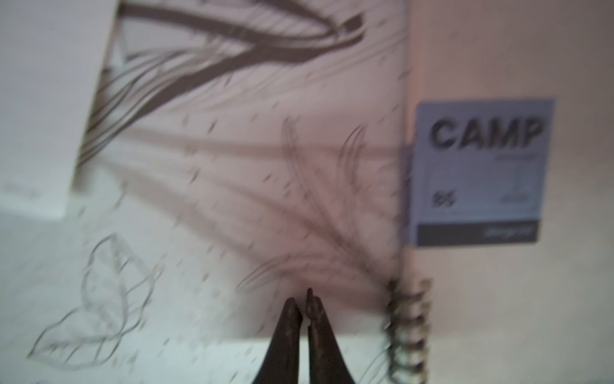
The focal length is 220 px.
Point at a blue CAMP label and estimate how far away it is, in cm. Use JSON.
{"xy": [474, 192], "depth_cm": 9.4}
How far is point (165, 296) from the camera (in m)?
0.096
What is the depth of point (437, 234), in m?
0.096
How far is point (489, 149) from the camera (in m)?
0.092
